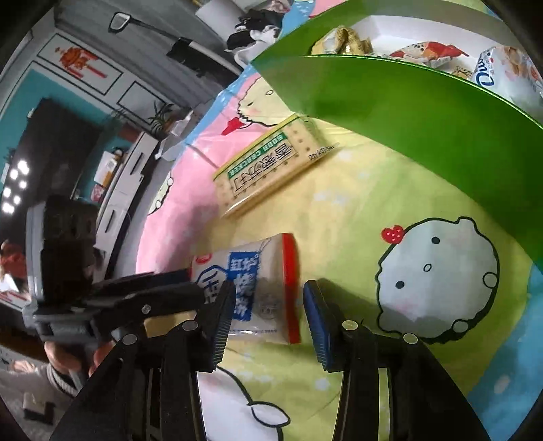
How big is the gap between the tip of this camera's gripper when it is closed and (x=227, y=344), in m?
0.053

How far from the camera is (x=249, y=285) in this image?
0.429ft

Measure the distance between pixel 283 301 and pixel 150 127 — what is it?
2268 millimetres

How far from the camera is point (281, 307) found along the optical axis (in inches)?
4.66

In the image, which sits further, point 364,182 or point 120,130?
point 120,130

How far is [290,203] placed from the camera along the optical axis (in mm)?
154

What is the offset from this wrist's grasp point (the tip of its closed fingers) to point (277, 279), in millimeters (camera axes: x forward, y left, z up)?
(-2, -4, 8)

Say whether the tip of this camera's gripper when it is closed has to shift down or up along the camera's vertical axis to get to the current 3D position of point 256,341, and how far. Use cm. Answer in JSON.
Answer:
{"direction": "down", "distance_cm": 3.3}

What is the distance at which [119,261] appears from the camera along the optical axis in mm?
1660

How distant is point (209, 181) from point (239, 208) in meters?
0.073

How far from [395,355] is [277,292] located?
7.8 cm

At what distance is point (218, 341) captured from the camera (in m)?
0.076

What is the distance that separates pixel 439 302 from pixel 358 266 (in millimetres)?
52

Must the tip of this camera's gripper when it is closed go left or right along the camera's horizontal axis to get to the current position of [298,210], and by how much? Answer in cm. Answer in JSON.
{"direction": "right", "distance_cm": 2.0}

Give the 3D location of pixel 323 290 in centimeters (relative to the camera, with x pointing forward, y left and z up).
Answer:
(11.7, -3.2, -3.4)

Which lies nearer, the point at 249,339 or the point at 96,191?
the point at 249,339

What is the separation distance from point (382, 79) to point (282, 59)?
0.077 m

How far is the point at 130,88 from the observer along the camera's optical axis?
1369 mm

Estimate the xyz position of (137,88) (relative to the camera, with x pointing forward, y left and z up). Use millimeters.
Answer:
(1425, 1336, 1457)

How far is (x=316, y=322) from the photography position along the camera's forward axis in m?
0.086

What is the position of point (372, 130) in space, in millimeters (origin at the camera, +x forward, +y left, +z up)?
(116, -69, 68)

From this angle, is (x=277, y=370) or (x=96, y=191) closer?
(x=277, y=370)

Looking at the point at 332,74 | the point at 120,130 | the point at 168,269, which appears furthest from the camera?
the point at 120,130

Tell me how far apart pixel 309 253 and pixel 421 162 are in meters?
0.094

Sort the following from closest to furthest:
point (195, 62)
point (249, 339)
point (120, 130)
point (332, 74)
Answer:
1. point (332, 74)
2. point (249, 339)
3. point (195, 62)
4. point (120, 130)

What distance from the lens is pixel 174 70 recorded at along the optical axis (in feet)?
4.081

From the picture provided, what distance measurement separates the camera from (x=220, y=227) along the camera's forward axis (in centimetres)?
18.6
